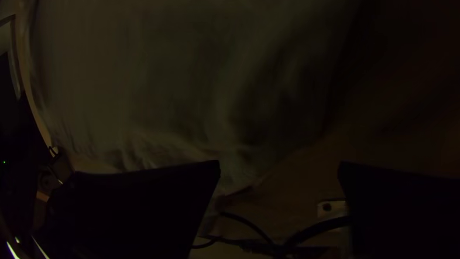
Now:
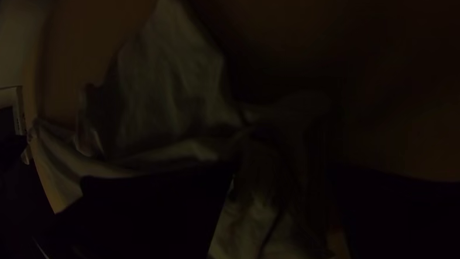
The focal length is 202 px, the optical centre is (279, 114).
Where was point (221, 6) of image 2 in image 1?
out of view
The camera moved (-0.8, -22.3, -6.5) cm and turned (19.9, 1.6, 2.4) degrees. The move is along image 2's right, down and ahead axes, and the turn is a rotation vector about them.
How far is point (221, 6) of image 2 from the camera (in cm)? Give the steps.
In image 1: out of view, so can't triangulate
Depth by eye ≈ 12.4 cm
